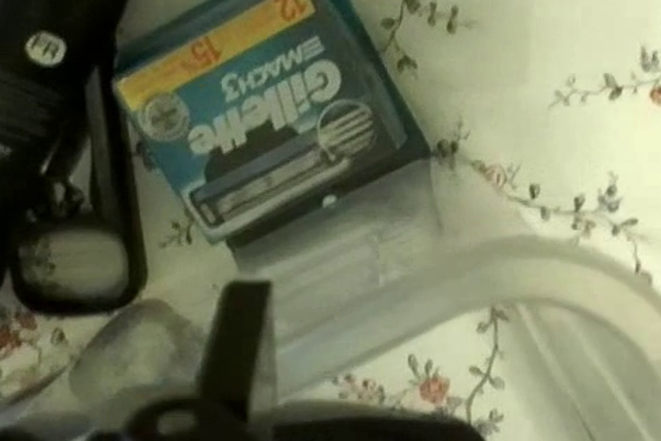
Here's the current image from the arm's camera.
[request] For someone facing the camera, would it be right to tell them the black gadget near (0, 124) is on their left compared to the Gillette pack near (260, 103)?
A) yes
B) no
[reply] B) no
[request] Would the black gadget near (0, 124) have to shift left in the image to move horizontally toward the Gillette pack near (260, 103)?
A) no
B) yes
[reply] A) no
